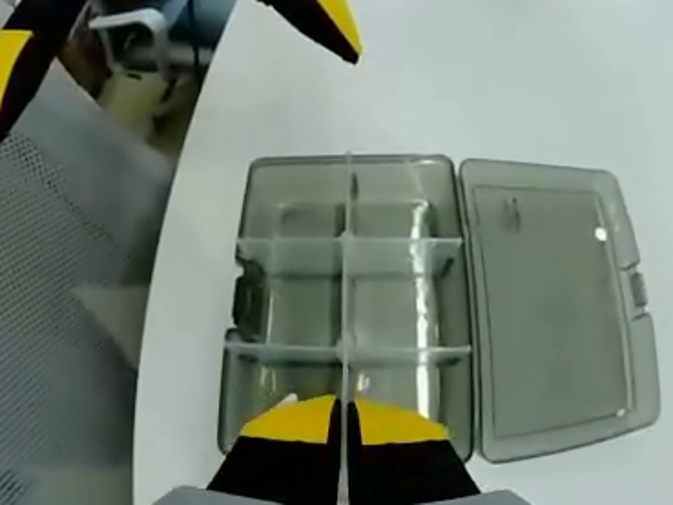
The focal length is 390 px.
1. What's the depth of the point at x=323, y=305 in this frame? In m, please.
roughly 0.225 m
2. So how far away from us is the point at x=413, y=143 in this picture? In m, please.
roughly 0.264 m
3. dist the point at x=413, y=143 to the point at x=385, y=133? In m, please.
roughly 0.021 m
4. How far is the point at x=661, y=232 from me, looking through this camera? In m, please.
roughly 0.215 m
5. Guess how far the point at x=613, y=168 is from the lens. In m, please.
roughly 0.240 m
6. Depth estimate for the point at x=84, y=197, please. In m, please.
roughly 0.221 m
